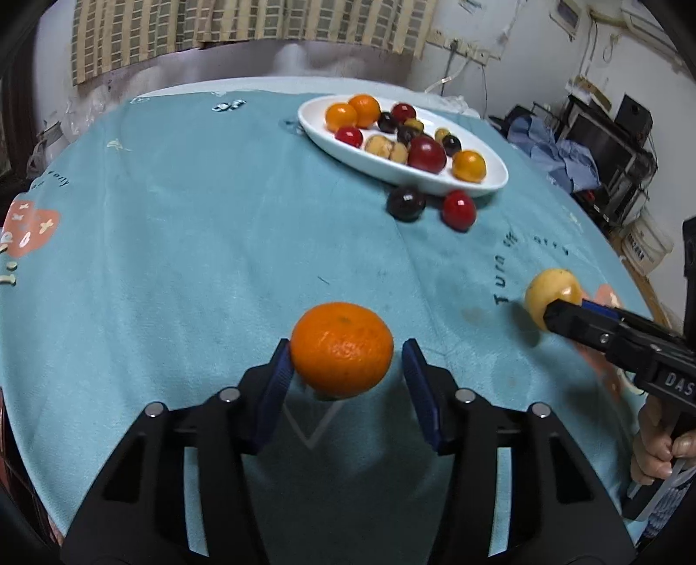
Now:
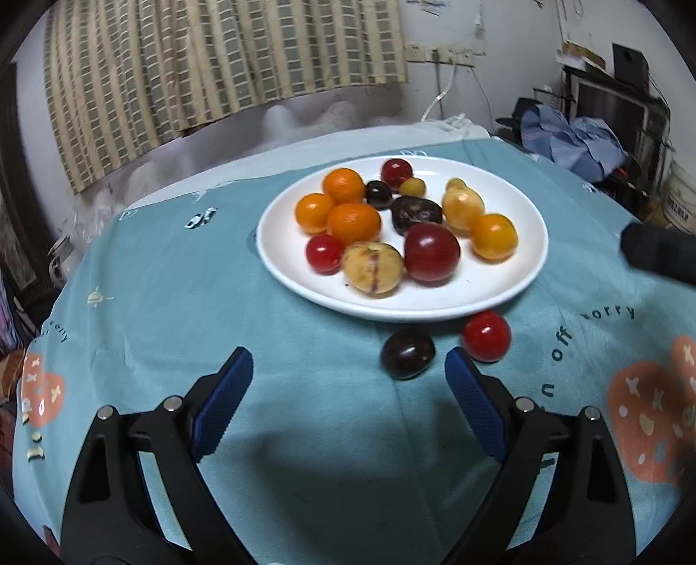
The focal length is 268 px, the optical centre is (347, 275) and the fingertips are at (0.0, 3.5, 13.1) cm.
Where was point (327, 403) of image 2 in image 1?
[345, 221]
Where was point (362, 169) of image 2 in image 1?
[380, 101]
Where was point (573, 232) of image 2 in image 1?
[528, 190]
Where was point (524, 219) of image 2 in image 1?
[492, 165]
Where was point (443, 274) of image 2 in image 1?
[433, 170]
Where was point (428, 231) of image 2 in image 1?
[427, 142]
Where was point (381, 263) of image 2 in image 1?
[396, 147]
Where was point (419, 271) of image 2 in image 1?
[418, 163]
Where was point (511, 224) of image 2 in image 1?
[483, 160]
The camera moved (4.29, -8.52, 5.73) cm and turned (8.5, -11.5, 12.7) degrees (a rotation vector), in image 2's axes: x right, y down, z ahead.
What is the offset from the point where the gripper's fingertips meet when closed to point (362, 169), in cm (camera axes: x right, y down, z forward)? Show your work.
Match in image 1: (380, 101)
Lens distortion: too large to triangulate
Depth by eye: about 30.9 cm
Right of the camera: about 1.7 cm
Down from the camera: about -13.0 cm
Offset = (right, down, depth) - fingertips = (1.7, -13.0, 30.9) - (0.0, 3.5, 13.1) = (1.7, -16.5, 17.8) cm
Between the fingers? no
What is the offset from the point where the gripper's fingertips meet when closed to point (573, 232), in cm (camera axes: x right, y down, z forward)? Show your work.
Match in image 1: (528, 190)
Lens distortion: too large to triangulate
Depth by eye: about 19.7 cm
Right of the camera: about 22.8 cm
Down from the camera: about -4.4 cm
Offset = (right, down, depth) - fingertips = (22.8, -4.4, 19.7) - (0.0, 3.5, 13.1) = (22.8, -7.9, 6.6) cm
Between the fingers? no
